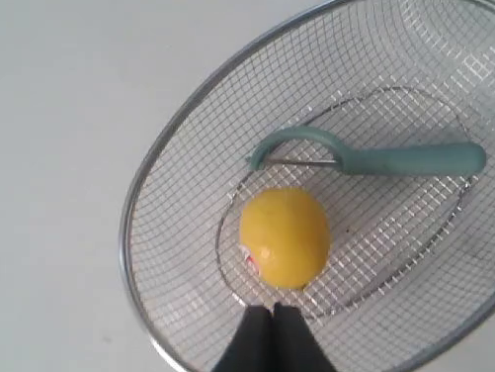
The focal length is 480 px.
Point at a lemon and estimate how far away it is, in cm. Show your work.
Location: (284, 237)
Edges: (285, 187), (285, 288)
Span in pixels = 288 - 187 = 101 px
Actual span ≈ 6.3 cm
Depth = focal length × actual span / span in pixels = 480 × 6.3 / 101 = 29.9 cm
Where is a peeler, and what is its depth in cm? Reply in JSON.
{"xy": [395, 157], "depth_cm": 33.2}
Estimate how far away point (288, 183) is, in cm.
35.0
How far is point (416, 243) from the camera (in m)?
0.340
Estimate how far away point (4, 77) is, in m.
0.384
